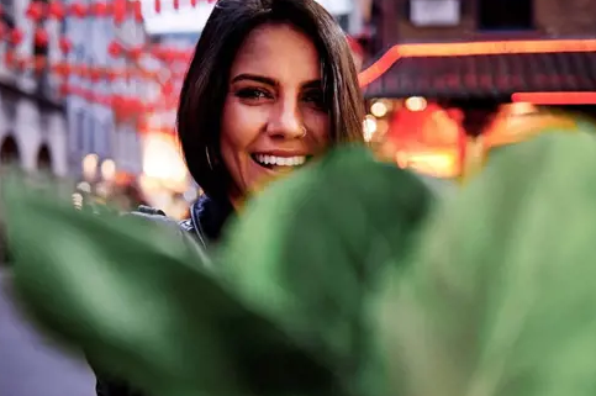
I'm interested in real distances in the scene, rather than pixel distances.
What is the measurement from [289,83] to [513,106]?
0.51ft

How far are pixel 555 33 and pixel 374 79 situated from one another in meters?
2.06

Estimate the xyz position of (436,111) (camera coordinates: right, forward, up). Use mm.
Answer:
(1002, 5933, 626)

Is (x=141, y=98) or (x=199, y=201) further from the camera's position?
(x=141, y=98)

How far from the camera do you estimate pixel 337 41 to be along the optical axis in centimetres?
60

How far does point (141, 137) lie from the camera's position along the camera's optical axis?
63.9ft

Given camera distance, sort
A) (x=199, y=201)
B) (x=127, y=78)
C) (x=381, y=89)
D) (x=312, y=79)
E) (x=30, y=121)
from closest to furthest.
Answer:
(x=312, y=79) → (x=199, y=201) → (x=381, y=89) → (x=127, y=78) → (x=30, y=121)

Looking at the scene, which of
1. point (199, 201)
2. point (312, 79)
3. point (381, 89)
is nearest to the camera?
point (312, 79)

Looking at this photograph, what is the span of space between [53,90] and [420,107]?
32.6 feet

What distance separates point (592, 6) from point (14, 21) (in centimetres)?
892

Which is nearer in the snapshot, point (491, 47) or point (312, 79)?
point (312, 79)

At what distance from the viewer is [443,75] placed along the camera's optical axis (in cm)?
693

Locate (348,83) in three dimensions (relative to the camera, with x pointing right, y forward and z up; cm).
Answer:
(4, 67, 9)

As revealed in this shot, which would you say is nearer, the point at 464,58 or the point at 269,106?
the point at 269,106

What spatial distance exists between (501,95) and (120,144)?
54.0 ft

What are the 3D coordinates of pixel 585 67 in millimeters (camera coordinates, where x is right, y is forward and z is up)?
(2272, 6498, 1033)

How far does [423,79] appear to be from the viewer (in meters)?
6.98

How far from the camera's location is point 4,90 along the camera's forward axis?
1271 centimetres

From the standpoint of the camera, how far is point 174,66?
11382mm

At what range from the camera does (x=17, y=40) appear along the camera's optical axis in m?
9.42

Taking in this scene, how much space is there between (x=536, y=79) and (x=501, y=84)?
36 cm

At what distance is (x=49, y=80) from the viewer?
14.6 m

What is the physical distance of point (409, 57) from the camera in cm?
725
